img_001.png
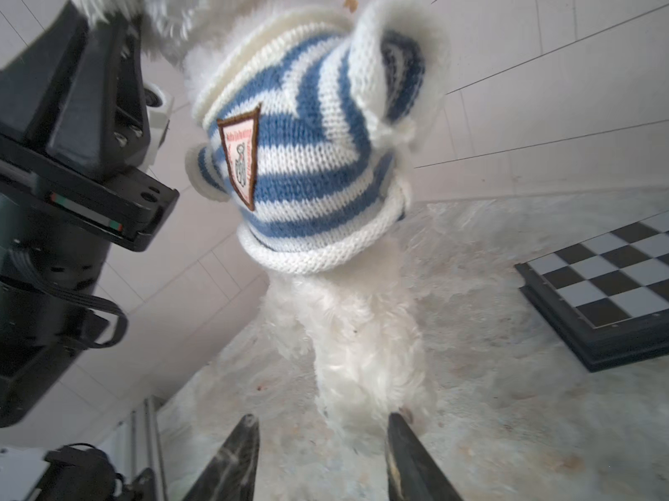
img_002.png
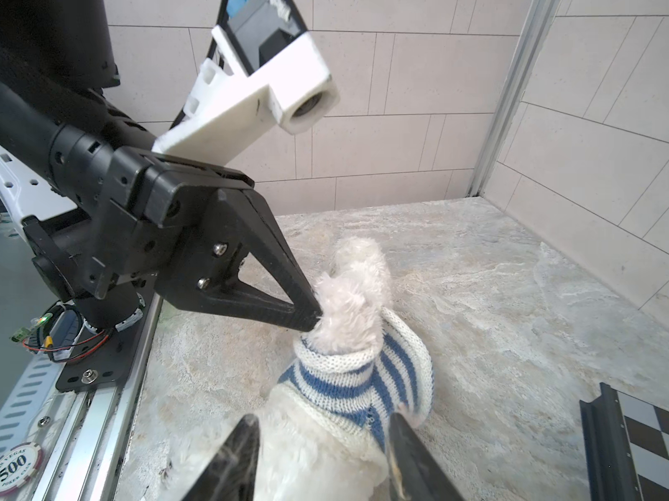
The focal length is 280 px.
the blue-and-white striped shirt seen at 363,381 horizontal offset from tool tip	right: 3.0 cm
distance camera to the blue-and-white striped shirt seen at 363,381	16.6 cm
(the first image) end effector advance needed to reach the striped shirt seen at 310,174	3.0 cm
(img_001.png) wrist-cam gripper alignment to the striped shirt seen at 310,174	left: 0.0 cm / up: 7.3 cm
